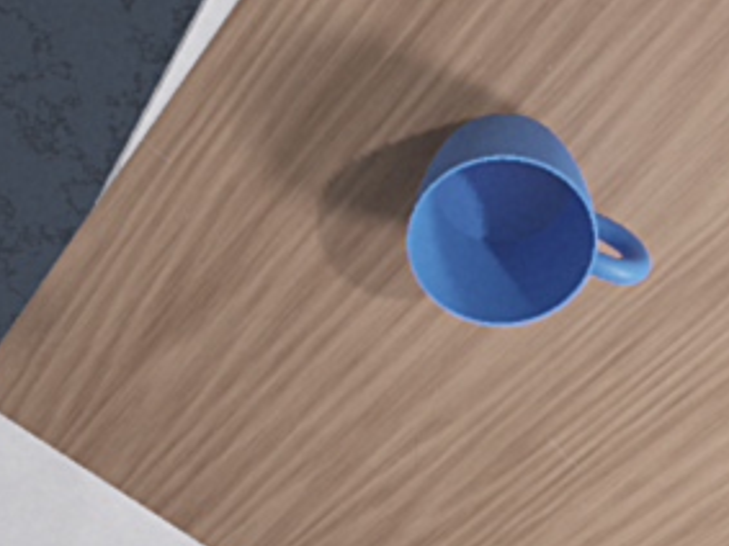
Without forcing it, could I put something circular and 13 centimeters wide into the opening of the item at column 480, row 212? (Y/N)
N.
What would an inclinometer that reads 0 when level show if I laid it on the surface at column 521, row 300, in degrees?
88 deg.
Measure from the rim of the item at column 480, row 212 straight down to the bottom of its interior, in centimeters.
6 centimeters.
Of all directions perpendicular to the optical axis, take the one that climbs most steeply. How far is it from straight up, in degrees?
61 deg.
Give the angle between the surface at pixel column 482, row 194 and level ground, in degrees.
0 deg.
